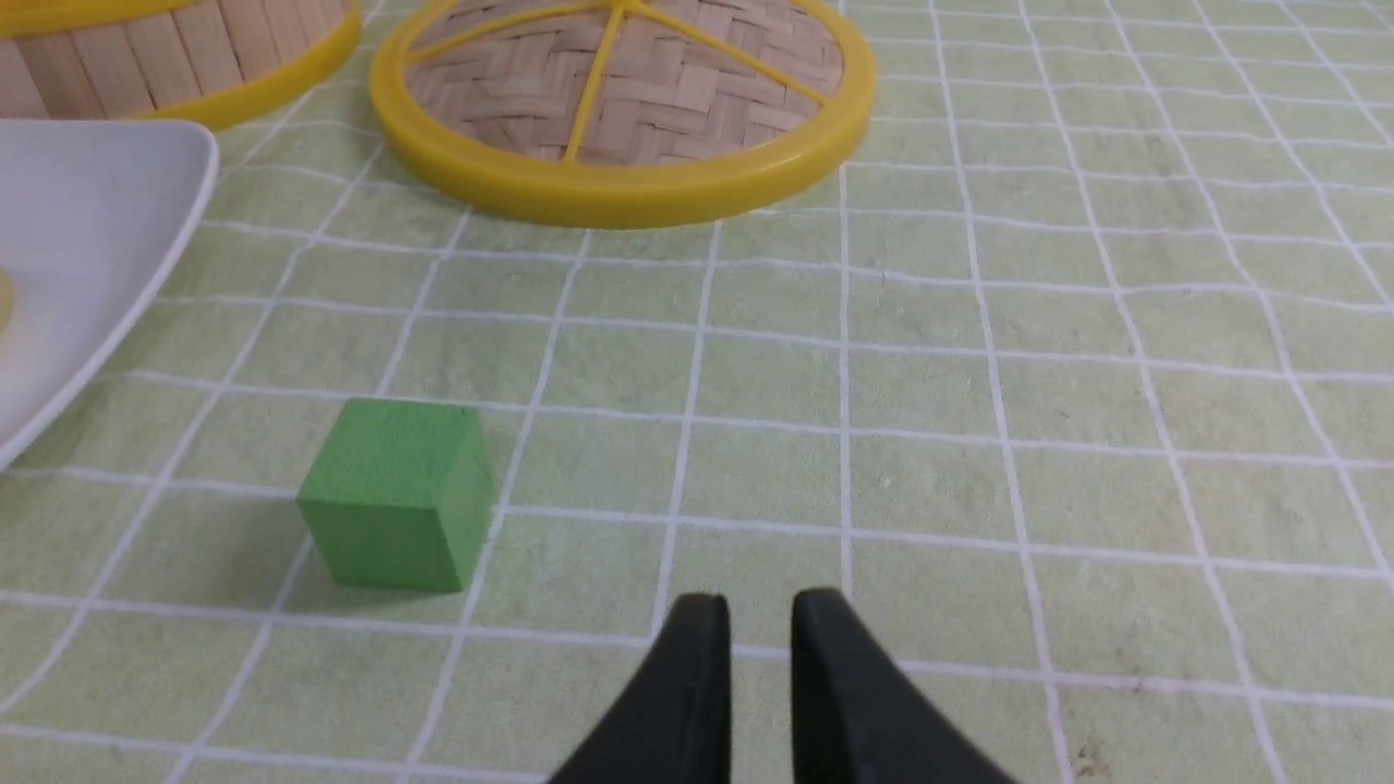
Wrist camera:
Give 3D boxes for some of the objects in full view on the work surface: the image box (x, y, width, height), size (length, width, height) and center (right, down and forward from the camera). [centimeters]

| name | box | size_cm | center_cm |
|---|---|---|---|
| green cube | [297, 399, 196, 193] | [3.6, 3.5, 3.5] | [-7.4, 2.9, 25.8] |

